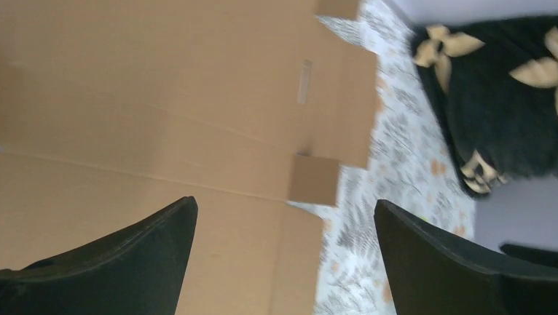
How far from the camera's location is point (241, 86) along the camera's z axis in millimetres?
331

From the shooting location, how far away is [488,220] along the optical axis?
77.8 centimetres

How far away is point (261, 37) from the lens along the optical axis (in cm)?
35.0

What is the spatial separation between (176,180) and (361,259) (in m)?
0.303

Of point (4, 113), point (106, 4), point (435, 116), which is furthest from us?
point (435, 116)

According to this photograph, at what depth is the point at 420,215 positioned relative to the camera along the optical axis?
577 mm

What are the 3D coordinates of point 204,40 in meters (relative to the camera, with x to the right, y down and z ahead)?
(-0.071, -0.112, 0.305)

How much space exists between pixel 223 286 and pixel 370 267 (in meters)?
0.255

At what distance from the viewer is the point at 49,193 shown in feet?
0.736

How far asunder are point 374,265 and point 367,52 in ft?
1.062

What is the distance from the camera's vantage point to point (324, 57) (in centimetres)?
41.6

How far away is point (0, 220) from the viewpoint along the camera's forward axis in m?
0.208

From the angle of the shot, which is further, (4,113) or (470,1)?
(470,1)

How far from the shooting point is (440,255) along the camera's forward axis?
0.083m

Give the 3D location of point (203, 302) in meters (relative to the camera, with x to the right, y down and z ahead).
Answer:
(-0.071, 0.138, 0.294)

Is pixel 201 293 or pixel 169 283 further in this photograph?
pixel 201 293

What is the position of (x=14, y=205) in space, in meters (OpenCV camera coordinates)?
(-0.176, 0.032, 0.213)

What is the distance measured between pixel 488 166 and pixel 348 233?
1.268ft

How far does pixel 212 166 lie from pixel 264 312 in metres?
0.172

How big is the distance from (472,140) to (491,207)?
0.962ft

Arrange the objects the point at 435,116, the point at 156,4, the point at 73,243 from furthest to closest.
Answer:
the point at 435,116
the point at 156,4
the point at 73,243

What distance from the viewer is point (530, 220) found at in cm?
71.8

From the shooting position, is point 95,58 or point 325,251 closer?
point 95,58
